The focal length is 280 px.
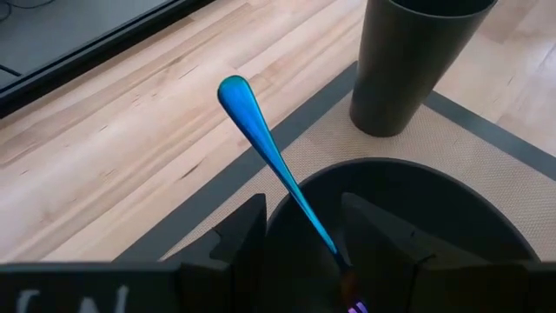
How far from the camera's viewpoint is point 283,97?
0.307 metres

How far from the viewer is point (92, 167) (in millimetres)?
264

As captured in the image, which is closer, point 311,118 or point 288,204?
point 288,204

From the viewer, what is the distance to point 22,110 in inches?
11.79

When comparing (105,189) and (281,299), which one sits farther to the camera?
(105,189)

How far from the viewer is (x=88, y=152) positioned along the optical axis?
0.272 m

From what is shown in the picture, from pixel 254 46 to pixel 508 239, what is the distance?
0.314 metres

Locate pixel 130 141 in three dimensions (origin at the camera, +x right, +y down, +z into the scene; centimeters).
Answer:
(-14.9, -1.8, 27.9)

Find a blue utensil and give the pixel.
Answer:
(264, 143)

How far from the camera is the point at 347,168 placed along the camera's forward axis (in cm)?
18.1

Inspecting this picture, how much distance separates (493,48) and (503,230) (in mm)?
294

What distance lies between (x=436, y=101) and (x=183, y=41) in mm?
310

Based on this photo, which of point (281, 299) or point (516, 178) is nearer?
point (281, 299)

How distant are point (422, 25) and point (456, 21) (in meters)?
0.018

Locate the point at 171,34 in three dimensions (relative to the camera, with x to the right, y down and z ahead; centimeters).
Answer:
(-14.2, -16.3, 36.5)

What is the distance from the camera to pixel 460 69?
0.326 m

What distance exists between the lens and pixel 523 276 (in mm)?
35

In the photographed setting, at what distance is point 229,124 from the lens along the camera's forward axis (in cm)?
28.8
